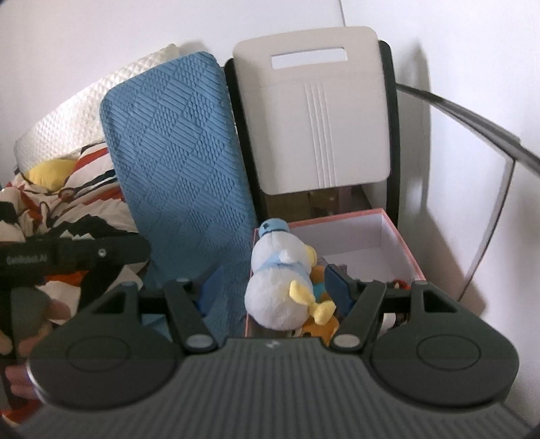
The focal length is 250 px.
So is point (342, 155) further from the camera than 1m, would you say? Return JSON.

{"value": false}

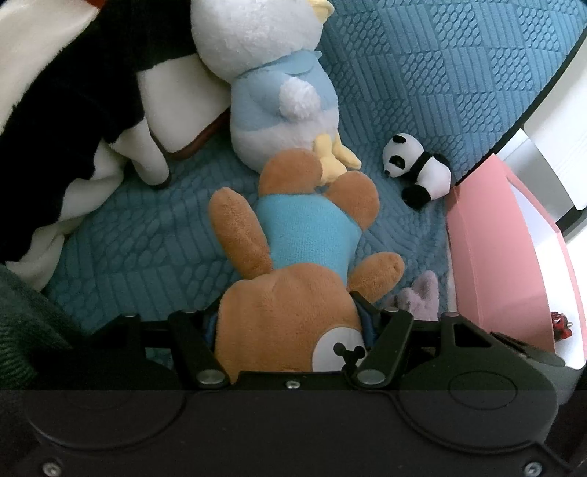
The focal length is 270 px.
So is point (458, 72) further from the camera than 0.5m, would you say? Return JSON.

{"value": false}

